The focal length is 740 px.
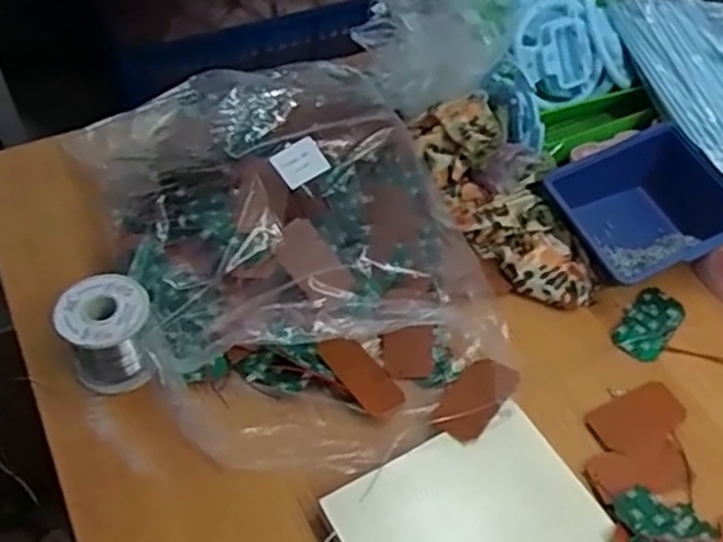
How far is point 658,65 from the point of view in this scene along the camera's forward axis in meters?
0.706

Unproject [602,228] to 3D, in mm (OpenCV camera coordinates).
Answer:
(218, -39, 666)

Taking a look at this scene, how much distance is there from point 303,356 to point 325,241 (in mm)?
100

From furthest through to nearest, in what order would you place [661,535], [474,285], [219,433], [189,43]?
1. [189,43]
2. [474,285]
3. [219,433]
4. [661,535]

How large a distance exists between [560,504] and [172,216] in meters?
0.359

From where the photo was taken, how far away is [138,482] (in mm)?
501

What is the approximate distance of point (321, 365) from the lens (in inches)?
21.40

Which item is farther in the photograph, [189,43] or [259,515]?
[189,43]

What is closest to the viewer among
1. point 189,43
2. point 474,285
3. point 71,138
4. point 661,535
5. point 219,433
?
point 661,535

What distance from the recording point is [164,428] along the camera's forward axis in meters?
0.517

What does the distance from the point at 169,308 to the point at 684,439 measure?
392 mm

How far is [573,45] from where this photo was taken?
693 mm

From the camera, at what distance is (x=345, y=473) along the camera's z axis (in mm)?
493

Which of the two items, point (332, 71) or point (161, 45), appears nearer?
point (332, 71)

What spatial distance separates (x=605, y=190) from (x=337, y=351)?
0.300m

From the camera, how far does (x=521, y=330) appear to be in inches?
22.85

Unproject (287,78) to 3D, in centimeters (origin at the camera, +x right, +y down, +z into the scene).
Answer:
(-6.7, -17.3, 66.4)

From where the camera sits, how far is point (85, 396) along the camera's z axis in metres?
0.533

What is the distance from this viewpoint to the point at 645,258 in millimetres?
642

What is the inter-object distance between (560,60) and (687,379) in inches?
12.29

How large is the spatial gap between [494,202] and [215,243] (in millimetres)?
239

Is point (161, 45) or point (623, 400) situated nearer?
point (623, 400)

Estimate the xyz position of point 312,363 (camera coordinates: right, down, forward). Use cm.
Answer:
(-3.6, 6.8, 54.2)
